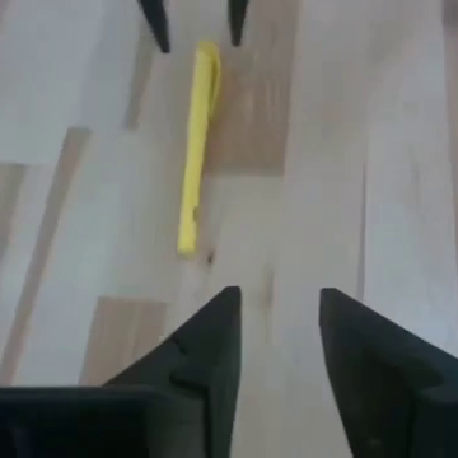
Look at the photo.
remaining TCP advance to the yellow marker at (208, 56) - 17.9 centimeters
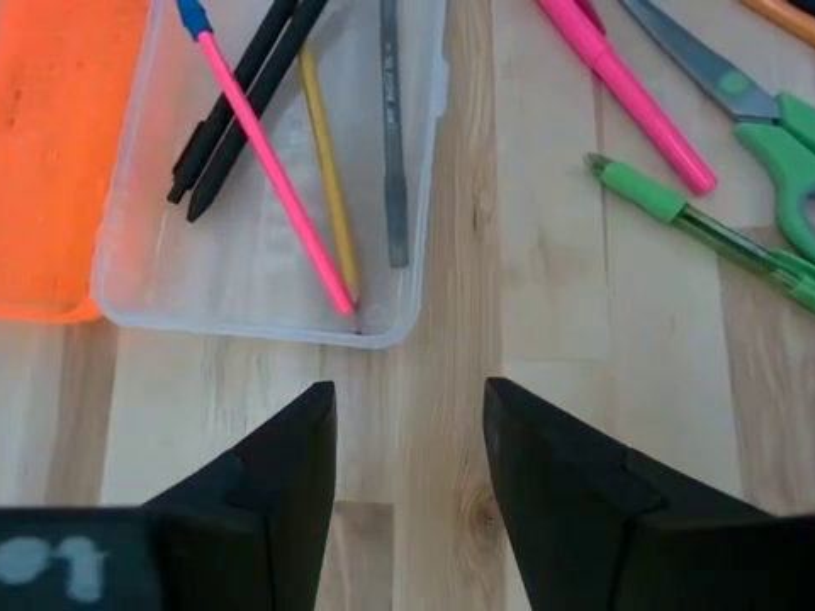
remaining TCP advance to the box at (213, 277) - 14.5 centimeters
